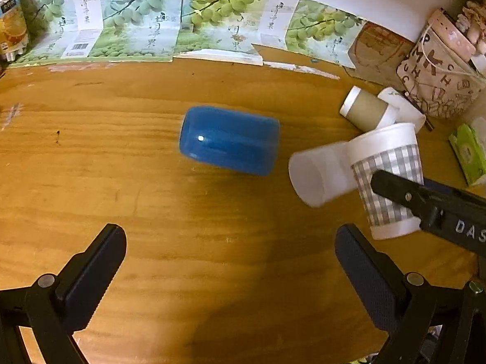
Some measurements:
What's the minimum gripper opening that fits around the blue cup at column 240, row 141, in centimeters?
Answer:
approximately 6.1 cm
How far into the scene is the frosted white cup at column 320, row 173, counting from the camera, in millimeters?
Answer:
approximately 249 mm
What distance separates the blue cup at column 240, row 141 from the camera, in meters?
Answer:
approximately 0.254 m
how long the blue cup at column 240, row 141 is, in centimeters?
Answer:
approximately 9.9 cm
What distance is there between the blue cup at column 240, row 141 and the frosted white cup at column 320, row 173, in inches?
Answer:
approximately 3.5 in
